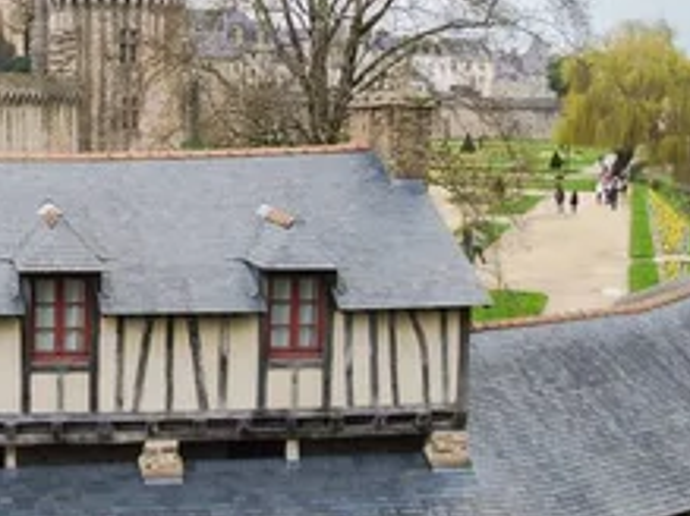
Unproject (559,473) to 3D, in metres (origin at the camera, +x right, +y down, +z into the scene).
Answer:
(2.22, 2.29, 14.64)

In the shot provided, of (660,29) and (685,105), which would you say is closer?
(685,105)

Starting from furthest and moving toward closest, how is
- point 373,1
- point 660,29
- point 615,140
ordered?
point 660,29 → point 615,140 → point 373,1

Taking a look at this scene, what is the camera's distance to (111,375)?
13.2m

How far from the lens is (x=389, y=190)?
49.0 ft

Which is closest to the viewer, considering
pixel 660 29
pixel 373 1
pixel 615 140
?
pixel 373 1

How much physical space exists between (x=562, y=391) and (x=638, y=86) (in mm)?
41855

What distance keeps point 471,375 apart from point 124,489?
4.47 m

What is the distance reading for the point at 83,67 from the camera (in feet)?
148

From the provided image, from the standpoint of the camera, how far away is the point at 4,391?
12.9 meters

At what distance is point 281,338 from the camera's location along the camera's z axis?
13.8 m

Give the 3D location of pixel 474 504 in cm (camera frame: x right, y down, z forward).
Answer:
(128, 252, 1391)

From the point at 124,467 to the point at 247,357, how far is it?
171 centimetres

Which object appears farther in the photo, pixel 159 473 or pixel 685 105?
pixel 685 105

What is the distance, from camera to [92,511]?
1288 cm

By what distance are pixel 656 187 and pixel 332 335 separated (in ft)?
135

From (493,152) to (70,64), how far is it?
2633 centimetres

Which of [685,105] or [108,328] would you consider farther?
[685,105]

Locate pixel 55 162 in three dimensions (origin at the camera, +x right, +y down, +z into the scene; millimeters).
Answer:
(-3337, -1110, 14822)

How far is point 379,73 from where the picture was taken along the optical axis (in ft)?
71.7

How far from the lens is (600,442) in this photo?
603 inches

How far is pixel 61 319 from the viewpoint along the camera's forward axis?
13.1 metres

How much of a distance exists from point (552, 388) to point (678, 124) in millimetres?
43199
